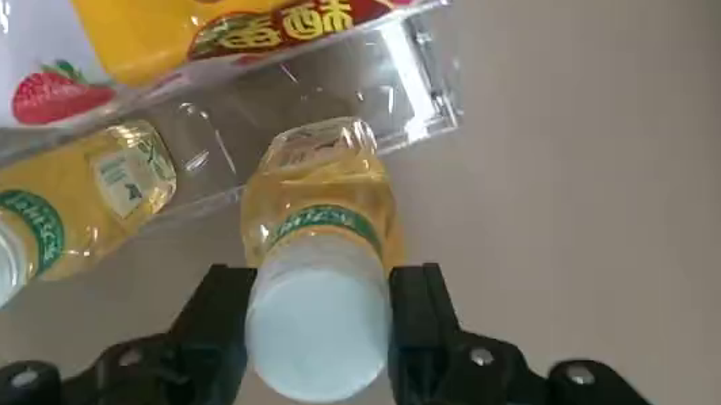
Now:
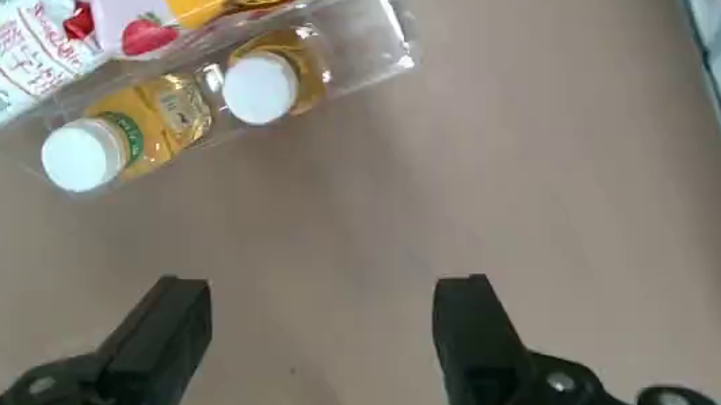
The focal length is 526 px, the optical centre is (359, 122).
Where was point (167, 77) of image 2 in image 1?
[114, 130]
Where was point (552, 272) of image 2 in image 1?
hidden
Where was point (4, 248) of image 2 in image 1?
out of view
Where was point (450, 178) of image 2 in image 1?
[482, 272]
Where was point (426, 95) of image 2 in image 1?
[458, 165]
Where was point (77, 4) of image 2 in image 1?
out of view
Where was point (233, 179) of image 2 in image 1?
[200, 262]
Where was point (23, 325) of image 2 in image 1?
out of view
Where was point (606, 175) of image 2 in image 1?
[678, 276]
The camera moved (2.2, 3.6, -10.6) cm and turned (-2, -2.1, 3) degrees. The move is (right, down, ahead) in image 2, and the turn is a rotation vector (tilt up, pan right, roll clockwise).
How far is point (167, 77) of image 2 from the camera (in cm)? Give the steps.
Match in image 1: (114, 130)
Lens distortion: small
Without the rotation = (114, 130) rotated by (2, 2.1, -3) degrees = (137, 124)
Shift in y = 124 - 77 = 47 px
Pixels from centre = 124 - 122 = 2 px
Depth = (focal length * move down - pixels from centre * move ahead) / shift = (526 * 3.6 - 2 * (-10.6)) / 47 = (1893.6 - (-21.2)) / 47 = 1914.8 / 47 = 40.7 cm
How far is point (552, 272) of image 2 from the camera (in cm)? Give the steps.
Match in image 1: hidden, so can't triangulate
Estimated depth: about 48.8 cm
